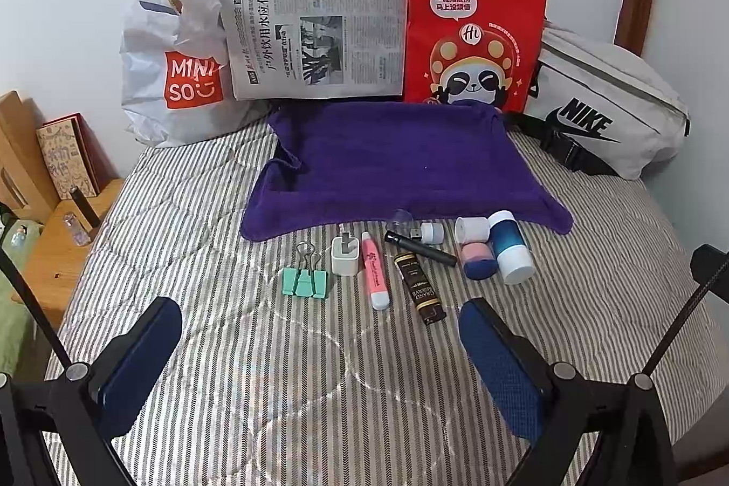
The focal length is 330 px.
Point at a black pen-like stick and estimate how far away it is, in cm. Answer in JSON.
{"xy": [420, 247], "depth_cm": 31.9}
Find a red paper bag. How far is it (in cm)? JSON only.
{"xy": [475, 31], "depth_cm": 41.0}
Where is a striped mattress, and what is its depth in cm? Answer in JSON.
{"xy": [305, 397], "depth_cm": 23.5}
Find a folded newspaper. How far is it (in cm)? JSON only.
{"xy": [316, 33], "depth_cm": 43.0}
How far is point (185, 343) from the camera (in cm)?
27.1
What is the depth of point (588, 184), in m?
0.40
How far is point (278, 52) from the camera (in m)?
0.43
